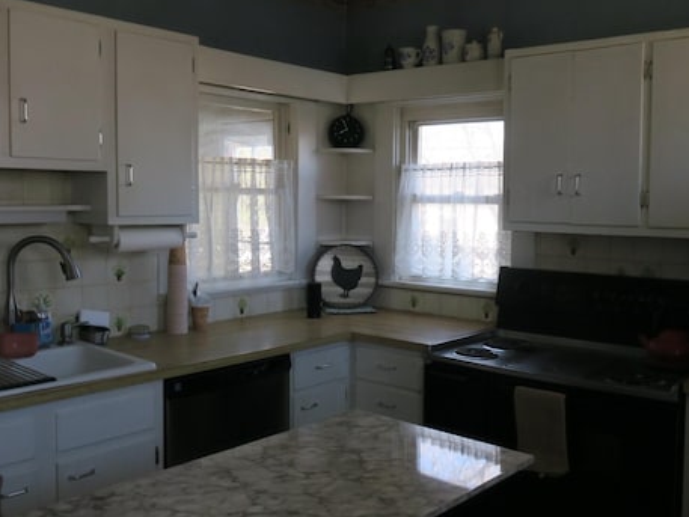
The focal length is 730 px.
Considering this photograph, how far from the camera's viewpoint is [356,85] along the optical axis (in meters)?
3.97

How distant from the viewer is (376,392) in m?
3.40

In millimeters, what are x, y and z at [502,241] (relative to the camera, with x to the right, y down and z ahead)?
(786, -82, 3589)

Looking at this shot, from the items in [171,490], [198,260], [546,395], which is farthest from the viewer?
[198,260]

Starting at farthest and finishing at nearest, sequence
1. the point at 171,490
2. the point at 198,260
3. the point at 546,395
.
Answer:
the point at 198,260 → the point at 546,395 → the point at 171,490

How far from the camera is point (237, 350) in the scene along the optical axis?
3.04 m

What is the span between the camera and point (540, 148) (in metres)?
3.13

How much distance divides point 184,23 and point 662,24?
2.17m

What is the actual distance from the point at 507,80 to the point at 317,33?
4.32 ft

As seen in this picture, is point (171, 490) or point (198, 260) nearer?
point (171, 490)

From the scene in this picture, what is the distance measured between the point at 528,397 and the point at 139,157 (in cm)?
181

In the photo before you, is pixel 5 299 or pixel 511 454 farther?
pixel 5 299

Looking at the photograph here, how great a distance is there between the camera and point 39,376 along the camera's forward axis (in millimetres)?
2531

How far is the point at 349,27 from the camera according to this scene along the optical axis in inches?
166

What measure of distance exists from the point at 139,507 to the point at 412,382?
1871 mm

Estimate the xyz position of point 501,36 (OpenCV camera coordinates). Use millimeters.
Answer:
(757, -1070, 3454)

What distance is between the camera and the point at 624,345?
10.3 feet

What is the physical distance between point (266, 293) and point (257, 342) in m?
0.71

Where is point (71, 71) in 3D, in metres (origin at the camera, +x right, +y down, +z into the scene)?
(-1.02, -0.70, 2.76)

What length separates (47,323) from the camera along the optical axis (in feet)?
9.78

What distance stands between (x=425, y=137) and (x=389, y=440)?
2.35 m

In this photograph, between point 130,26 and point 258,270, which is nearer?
point 130,26

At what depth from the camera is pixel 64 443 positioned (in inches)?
98.1
